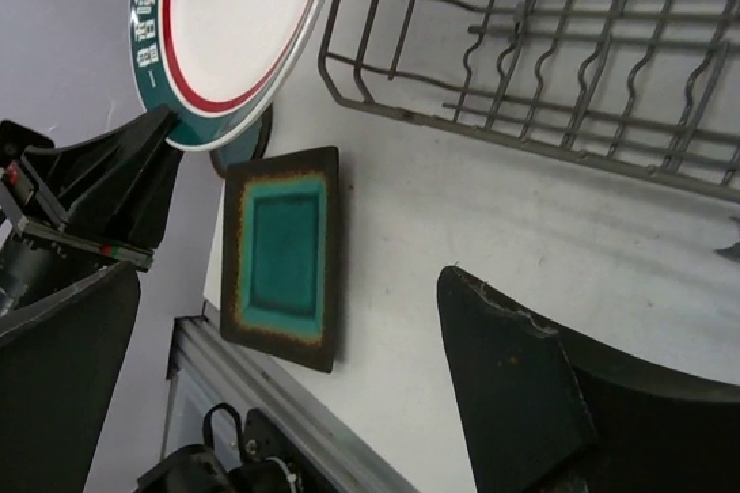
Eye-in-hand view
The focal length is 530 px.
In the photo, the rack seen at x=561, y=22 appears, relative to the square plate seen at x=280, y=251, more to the right.
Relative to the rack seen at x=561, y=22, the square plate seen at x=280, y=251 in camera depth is farther.
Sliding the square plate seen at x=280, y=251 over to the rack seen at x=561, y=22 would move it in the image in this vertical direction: up.
